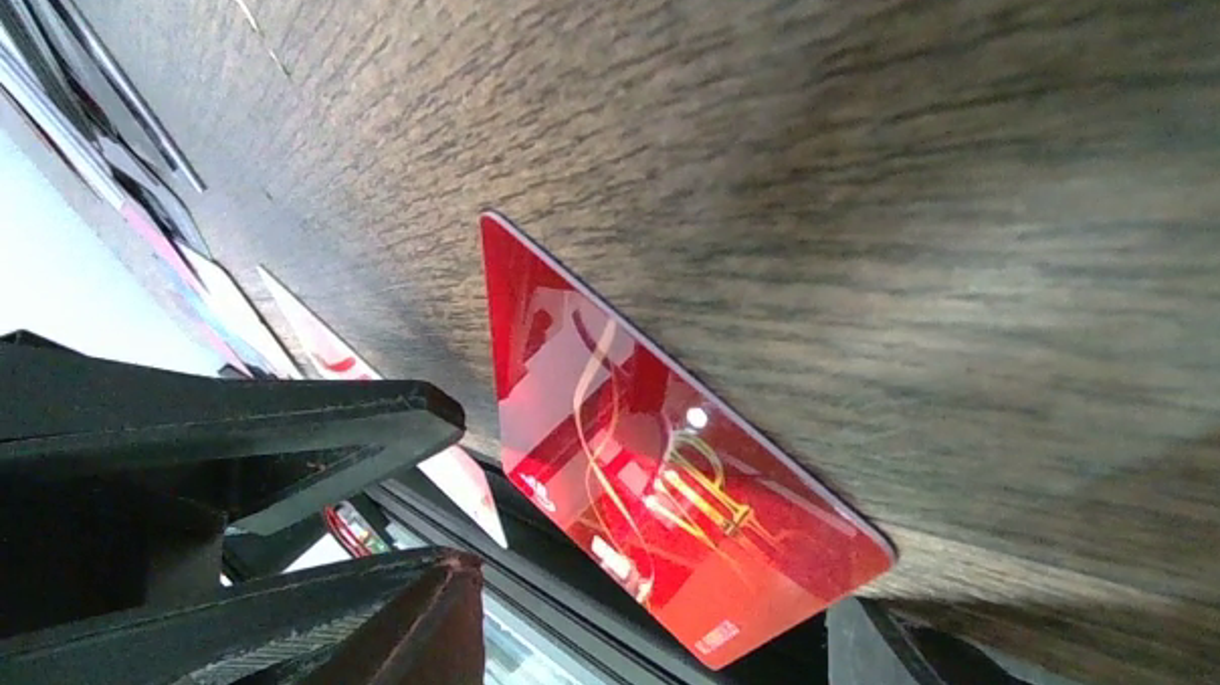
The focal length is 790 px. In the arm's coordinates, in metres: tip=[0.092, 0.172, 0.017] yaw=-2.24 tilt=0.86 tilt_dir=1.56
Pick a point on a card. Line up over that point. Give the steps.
Card: pixel (724, 538)
Spot straight below the gripper: (709, 550)
Error right in the image ≈ 0.001 m
Error up in the image ≈ 0.006 m
Image right, in the arm's axes = (cos(yaw), sin(yaw)) = (cos(-2.24), sin(-2.24)) = (-0.620, -0.784)
Image up, in the arm's axes = (-sin(yaw), cos(yaw)) = (0.784, -0.620)
Move = error right × image right + error up × image up = 0.001 × (-0.620, -0.784) + 0.006 × (0.784, -0.620) = (0.004, -0.005) m
Target = tip + move = (0.092, 0.172) + (0.004, -0.005) = (0.096, 0.167) m
Distance to move = √(0.004² + (-0.005)²) = 0.006 m
Already lined up (within 0.02 m)? 0.006 < 0.02, so yes
